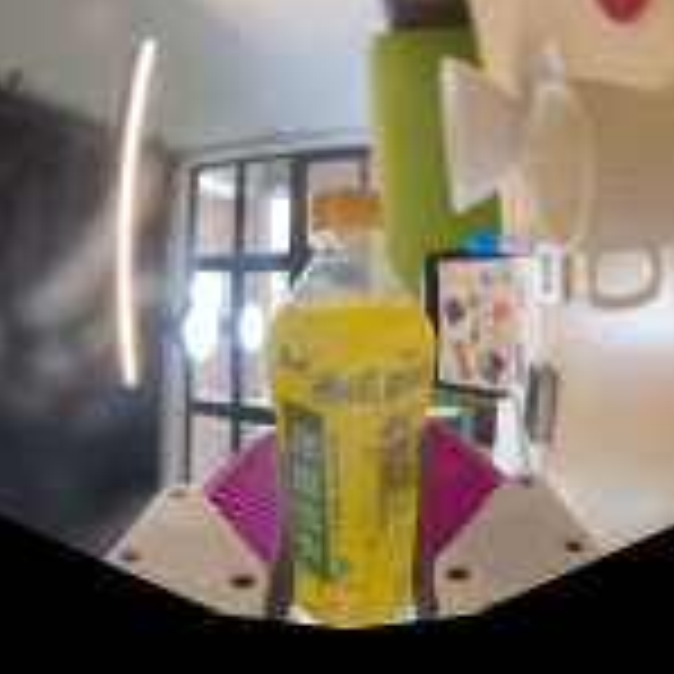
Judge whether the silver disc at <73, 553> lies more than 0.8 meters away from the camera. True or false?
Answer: not in frame
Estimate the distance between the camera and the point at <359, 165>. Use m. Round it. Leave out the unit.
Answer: 3.1
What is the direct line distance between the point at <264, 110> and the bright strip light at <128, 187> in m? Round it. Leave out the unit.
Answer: 1.7
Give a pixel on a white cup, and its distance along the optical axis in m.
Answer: <603, 165>, 0.1 meters
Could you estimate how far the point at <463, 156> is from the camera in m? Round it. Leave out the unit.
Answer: 0.4
